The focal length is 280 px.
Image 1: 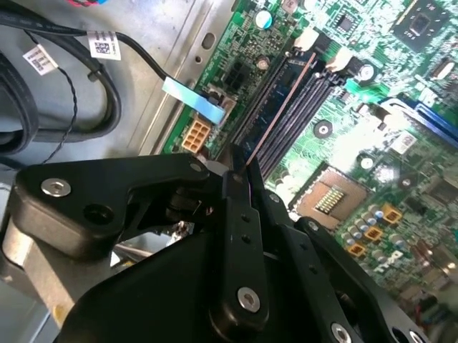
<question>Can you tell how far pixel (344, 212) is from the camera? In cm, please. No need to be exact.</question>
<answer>Approx. 20 cm</answer>
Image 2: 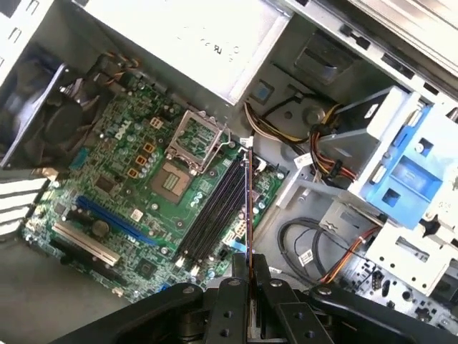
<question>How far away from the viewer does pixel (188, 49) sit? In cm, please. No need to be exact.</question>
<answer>Approx. 20 cm</answer>
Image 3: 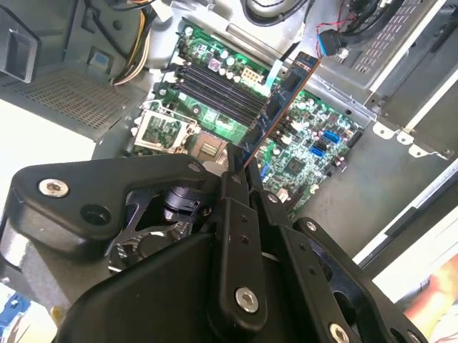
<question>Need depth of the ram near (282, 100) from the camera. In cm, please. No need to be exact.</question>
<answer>Approx. 14 cm</answer>
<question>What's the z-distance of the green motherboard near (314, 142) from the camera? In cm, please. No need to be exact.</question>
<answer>Approx. 36 cm</answer>
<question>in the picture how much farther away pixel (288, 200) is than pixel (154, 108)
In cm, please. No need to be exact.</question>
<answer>Approx. 7 cm</answer>
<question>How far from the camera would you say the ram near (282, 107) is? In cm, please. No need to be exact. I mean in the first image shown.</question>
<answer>Approx. 16 cm</answer>
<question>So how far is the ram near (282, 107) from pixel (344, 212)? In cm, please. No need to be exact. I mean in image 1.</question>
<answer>Approx. 9 cm</answer>
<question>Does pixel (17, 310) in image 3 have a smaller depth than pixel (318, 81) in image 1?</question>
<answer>No</answer>
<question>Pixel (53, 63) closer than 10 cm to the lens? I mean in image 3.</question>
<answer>No</answer>
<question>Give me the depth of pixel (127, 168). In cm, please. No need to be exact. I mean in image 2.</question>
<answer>Approx. 35 cm</answer>
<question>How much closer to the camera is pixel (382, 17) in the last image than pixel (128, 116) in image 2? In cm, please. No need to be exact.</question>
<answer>12 cm</answer>
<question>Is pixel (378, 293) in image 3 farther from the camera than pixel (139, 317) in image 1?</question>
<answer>Yes</answer>
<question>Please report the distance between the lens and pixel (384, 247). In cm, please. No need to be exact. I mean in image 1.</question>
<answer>Approx. 22 cm</answer>
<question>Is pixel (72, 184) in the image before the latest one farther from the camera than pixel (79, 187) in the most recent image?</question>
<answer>Yes</answer>
